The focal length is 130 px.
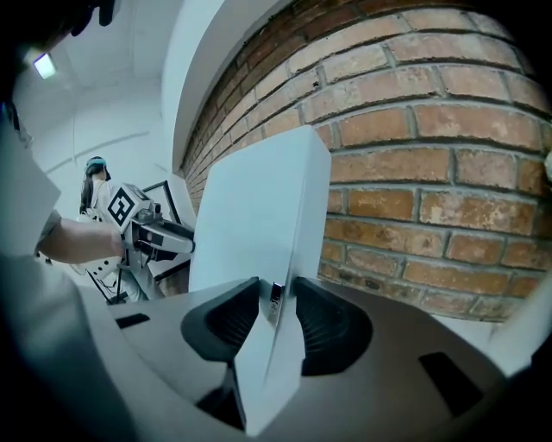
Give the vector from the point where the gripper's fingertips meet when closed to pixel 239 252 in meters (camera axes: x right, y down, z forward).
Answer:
(-0.032, -0.015, 0.022)

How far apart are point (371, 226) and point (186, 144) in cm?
127.5

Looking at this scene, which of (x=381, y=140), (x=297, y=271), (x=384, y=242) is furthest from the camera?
(x=384, y=242)

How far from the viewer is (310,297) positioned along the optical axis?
79mm

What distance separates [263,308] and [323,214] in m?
0.105

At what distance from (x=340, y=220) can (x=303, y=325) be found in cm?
20.7

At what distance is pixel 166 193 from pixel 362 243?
1468mm

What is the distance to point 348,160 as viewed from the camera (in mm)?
199

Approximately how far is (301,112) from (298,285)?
0.965 feet

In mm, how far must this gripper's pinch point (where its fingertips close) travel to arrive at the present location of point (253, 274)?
19

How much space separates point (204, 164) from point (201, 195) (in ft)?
1.328

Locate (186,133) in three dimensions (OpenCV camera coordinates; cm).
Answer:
(-59.1, -53.6, 66.8)

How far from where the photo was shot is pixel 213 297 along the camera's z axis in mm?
62

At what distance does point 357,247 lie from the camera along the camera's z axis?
234 mm

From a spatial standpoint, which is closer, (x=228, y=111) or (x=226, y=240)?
(x=226, y=240)

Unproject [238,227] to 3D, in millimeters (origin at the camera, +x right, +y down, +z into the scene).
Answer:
(-41, 12, 133)

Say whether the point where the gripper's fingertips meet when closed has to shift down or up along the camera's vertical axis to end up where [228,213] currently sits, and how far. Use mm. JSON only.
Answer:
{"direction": "up", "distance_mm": 55}

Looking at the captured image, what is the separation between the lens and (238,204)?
13.8 cm

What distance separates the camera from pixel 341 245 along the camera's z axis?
0.261 metres

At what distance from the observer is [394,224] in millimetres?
173

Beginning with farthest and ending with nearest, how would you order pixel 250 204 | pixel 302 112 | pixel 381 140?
pixel 302 112 → pixel 381 140 → pixel 250 204

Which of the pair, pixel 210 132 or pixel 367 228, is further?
pixel 210 132

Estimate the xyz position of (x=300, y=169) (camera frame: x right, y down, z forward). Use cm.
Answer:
(2.0, -4.0, 10.8)

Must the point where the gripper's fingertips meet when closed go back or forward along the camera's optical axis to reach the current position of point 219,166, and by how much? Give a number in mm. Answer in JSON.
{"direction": "forward", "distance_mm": 70}

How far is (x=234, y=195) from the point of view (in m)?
0.144

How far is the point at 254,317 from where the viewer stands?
0.295 ft

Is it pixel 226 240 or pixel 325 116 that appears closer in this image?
pixel 226 240
